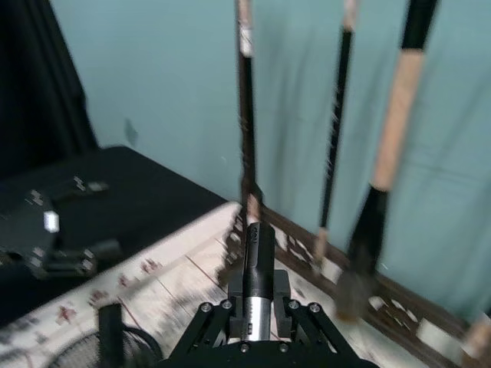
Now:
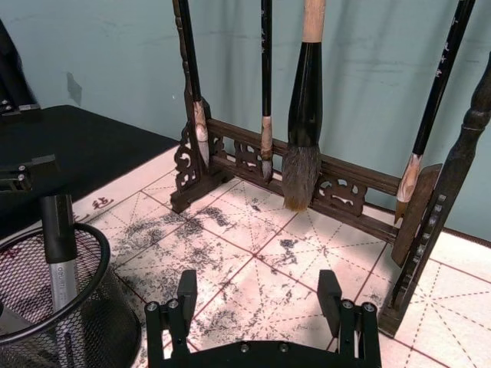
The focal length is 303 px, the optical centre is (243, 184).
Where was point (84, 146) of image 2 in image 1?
[136, 196]
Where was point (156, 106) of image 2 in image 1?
[206, 164]
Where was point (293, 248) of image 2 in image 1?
hidden
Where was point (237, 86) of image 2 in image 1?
[289, 162]
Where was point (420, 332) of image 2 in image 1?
out of view
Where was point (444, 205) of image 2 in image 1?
out of view
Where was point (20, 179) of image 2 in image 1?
[87, 267]
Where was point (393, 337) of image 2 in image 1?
out of view
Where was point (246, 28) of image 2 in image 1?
[304, 114]
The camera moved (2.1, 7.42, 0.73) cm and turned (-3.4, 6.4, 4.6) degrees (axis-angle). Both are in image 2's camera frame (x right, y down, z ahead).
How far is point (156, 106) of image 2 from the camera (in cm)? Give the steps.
In image 1: (206, 164)
Lens distortion: small
Corrected for the turn = (206, 164) rotated by (3.4, -6.4, -4.6) degrees = (168, 150)
Shift in y = 150 - 106 = 44 px
Pixels from centre = 150 - 184 = -34 px
Depth = (focal length · move down - pixels from centre · move ahead) / shift = (303 · 7.42 - (-34) · 0.73) / 44 = (2248.26 - (-24.82)) / 44 = 2273.08 / 44 = 51.7 cm
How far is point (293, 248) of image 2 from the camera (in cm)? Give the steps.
In image 1: hidden, so can't triangulate
Depth by eye ≈ 30.6 cm
